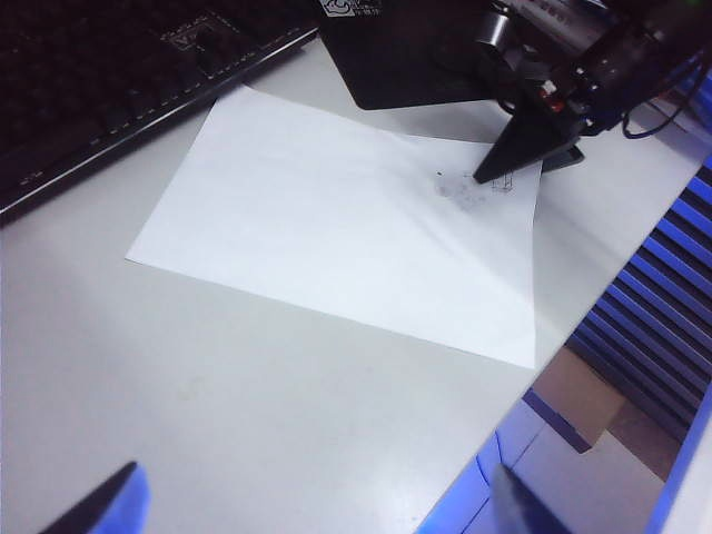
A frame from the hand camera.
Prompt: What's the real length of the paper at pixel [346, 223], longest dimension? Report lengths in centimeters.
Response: 29.4 cm end to end.

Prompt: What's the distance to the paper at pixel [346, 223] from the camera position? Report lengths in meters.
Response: 0.402 m.

